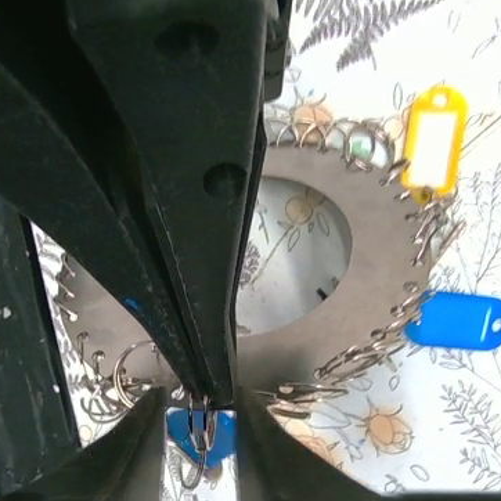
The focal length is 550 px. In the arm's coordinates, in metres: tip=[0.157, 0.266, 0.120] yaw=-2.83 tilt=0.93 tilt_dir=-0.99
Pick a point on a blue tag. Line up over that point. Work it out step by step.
Blue tag: pixel (177, 421)
Spot straight below the gripper: (200, 400)
Error right in the image ~ -0.010 m
Error up in the image ~ -0.007 m
Image right, in the arm's axes = (cos(yaw), sin(yaw)) = (cos(-2.83), sin(-2.83)) = (-0.952, -0.307)
Image up, in the arm's axes = (-sin(yaw), cos(yaw)) = (0.307, -0.952)
Move = error right * image right + error up * image up = -0.010 * (-0.952, -0.307) + (-0.007) * (0.307, -0.952) = (0.007, 0.010) m
Target = tip + move = (0.157, 0.266) + (0.007, 0.010) = (0.164, 0.276) m
Distance to move = sqrt(0.007**2 + 0.010**2) = 0.012 m
Already lined up (within 0.02 m)? 0.012 < 0.02, so yes
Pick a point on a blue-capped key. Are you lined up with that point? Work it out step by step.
Blue-capped key: pixel (457, 319)
Spot straight below the gripper: (200, 400)
Error right in the image ~ 0.074 m
Error up in the image ~ 0.024 m
Image right, in the arm's axes = (cos(yaw), sin(yaw)) = (cos(-2.83), sin(-2.83)) = (-0.952, -0.307)
Image up, in the arm's axes = (-sin(yaw), cos(yaw)) = (0.307, -0.952)
Move = error right * image right + error up * image up = 0.074 * (-0.952, -0.307) + 0.024 * (0.307, -0.952) = (-0.063, -0.046) m
Target = tip + move = (0.157, 0.266) + (-0.063, -0.046) = (0.094, 0.220) m
Distance to move = sqrt((-0.063)**2 + (-0.046)**2) = 0.078 m
Lined up (within 0.02 m)? 0.078 >= 0.02, so no
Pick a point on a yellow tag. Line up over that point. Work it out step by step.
Yellow tag: pixel (439, 114)
Spot straight below the gripper: (200, 400)
Error right in the image ~ 0.068 m
Error up in the image ~ 0.110 m
Image right, in the arm's axes = (cos(yaw), sin(yaw)) = (cos(-2.83), sin(-2.83)) = (-0.952, -0.307)
Image up, in the arm's axes = (-sin(yaw), cos(yaw)) = (0.307, -0.952)
Move = error right * image right + error up * image up = 0.068 * (-0.952, -0.307) + 0.110 * (0.307, -0.952) = (-0.031, -0.126) m
Target = tip + move = (0.157, 0.266) + (-0.031, -0.126) = (0.126, 0.140) m
Distance to move = sqrt((-0.031)**2 + (-0.126)**2) = 0.130 m
Already lined up (within 0.02 m)? 0.130 >= 0.02, so no
